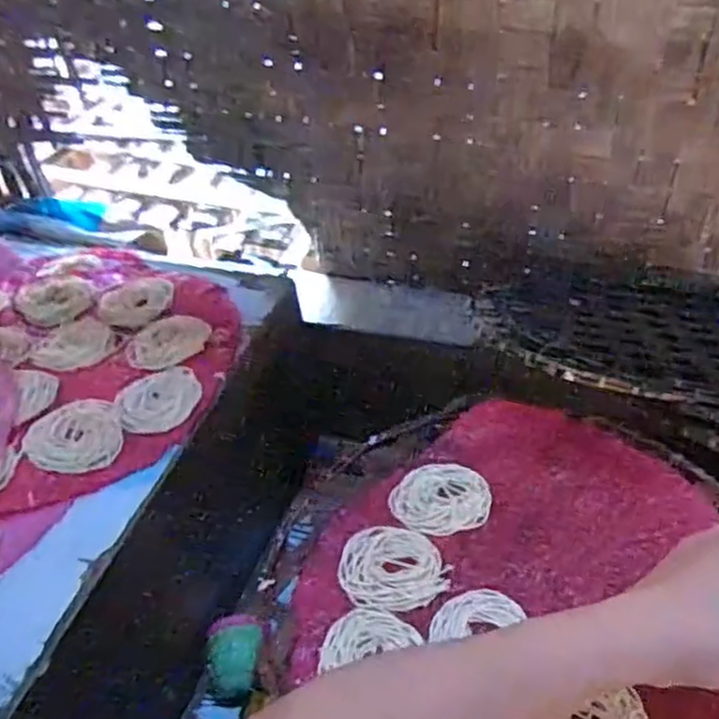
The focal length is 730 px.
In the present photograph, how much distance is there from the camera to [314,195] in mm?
1010

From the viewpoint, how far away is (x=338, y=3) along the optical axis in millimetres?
823

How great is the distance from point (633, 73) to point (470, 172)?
219 mm

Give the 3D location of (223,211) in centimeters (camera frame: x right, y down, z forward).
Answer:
(-20.1, -21.6, 118.1)

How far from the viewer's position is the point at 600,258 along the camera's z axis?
0.89 m

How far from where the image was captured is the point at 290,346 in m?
0.74

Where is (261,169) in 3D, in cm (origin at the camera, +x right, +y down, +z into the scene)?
(-12.2, -23.9, 101.2)

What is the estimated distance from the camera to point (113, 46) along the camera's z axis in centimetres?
97.9

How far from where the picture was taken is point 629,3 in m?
0.71

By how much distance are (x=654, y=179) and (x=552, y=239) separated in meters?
0.14

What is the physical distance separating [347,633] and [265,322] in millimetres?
353

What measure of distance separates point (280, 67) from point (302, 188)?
156 millimetres

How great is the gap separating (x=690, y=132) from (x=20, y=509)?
725 millimetres

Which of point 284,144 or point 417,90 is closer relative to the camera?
point 417,90

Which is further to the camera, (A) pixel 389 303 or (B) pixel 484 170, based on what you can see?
(A) pixel 389 303

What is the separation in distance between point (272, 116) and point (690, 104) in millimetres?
488

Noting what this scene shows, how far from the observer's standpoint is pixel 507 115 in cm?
84.5

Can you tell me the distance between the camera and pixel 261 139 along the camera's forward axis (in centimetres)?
99.1

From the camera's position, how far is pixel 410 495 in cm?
59.3

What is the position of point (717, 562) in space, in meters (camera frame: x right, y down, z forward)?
(0.156, 0.089, 0.297)
